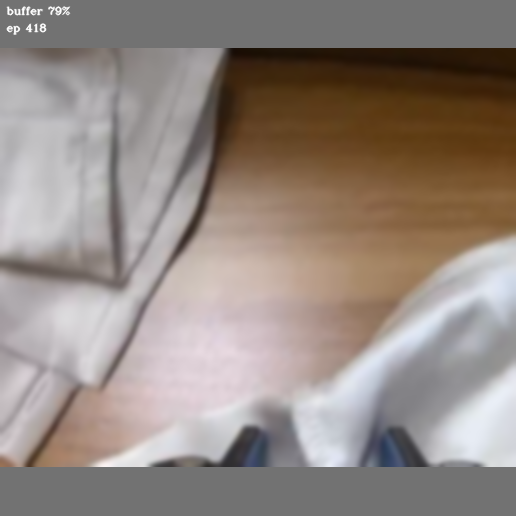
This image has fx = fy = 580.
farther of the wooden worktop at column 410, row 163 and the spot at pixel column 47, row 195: The wooden worktop at column 410, row 163.
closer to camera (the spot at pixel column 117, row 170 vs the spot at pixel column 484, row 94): The spot at pixel column 117, row 170.
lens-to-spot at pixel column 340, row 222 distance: 213 millimetres.
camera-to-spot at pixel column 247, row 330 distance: 198 millimetres.
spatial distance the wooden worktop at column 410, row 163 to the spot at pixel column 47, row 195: 138 millimetres.
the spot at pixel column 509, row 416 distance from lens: 162 millimetres.
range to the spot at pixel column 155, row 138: 204 millimetres.
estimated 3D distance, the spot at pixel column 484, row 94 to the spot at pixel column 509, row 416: 148 millimetres.
